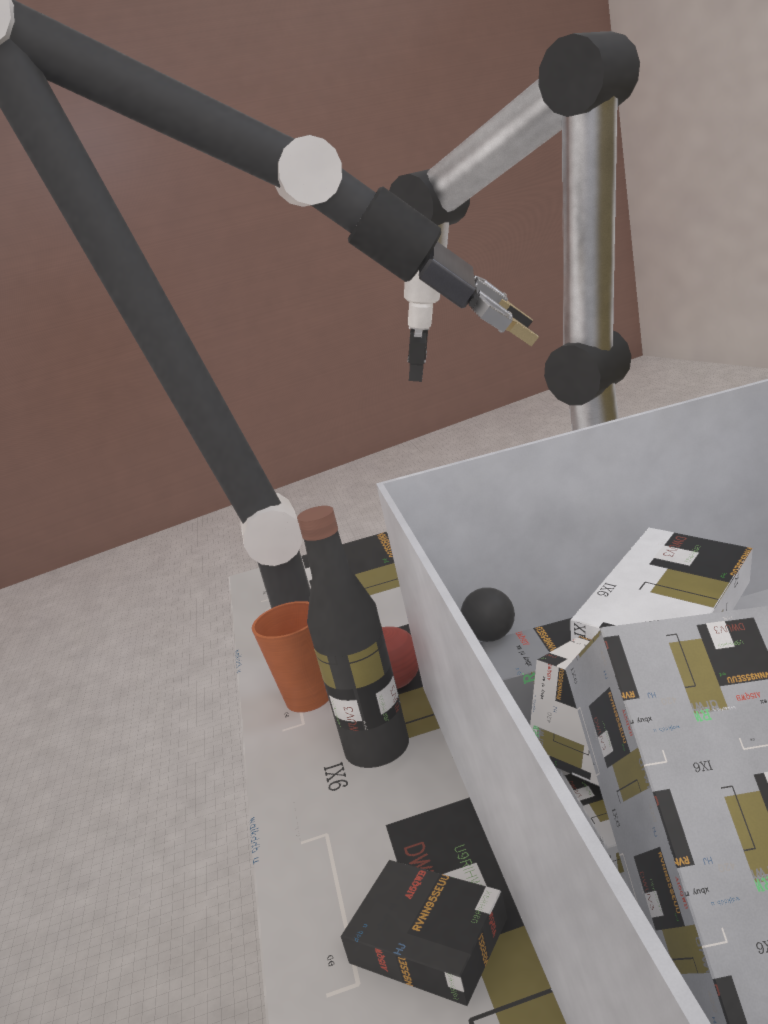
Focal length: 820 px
**Question:** What distance separates the cup @ (291, 655) from the camera?
**Answer:** about 77.7 centimetres

**Question:** What distance separates the ball @ (488, 613) from the camera?
**Answer:** about 68.7 centimetres

**Question:** What distance separates the bottle @ (351, 649) from the camera?
**Answer:** about 66.7 centimetres

